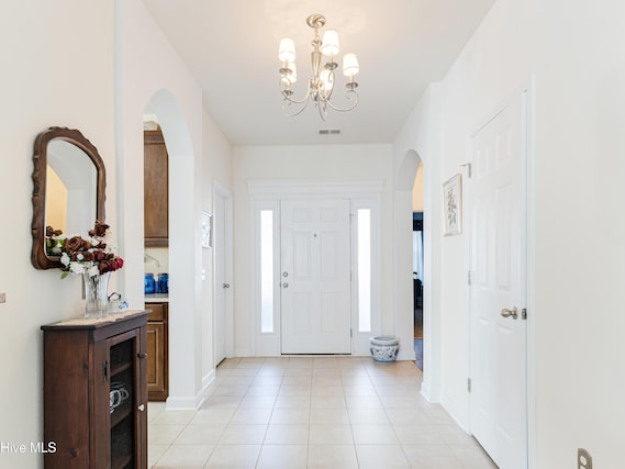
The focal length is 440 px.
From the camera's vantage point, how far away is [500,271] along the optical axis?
8.47 feet

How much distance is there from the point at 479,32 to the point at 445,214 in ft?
4.55

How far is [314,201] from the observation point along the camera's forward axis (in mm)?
5950

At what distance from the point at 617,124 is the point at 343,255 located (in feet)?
14.7

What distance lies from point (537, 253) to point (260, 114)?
329 centimetres

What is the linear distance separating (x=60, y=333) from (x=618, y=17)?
7.65ft

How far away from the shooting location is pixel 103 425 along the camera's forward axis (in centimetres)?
173

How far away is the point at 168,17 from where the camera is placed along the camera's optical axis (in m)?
2.78

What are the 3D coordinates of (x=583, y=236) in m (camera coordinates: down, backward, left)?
(0.01, -1.75, -1.07)

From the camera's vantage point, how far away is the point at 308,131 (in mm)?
5273

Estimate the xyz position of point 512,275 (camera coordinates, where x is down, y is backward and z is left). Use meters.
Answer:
(0.22, -2.41, -1.09)

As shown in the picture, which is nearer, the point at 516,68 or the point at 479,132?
the point at 516,68

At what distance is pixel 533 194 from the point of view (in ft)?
7.13

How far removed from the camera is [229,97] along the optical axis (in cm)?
416

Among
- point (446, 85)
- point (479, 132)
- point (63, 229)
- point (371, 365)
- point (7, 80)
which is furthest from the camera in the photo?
point (371, 365)

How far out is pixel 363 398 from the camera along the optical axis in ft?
13.2

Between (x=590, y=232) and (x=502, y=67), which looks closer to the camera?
(x=590, y=232)

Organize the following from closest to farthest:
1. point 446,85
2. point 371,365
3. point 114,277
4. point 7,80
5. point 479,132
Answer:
point 7,80, point 114,277, point 479,132, point 446,85, point 371,365

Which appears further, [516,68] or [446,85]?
[446,85]

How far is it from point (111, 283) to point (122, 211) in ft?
1.30

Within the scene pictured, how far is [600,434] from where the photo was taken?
165 centimetres

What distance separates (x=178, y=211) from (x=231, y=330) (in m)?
2.50

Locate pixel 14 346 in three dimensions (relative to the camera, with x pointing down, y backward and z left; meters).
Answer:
(0.40, -1.55, 1.05)
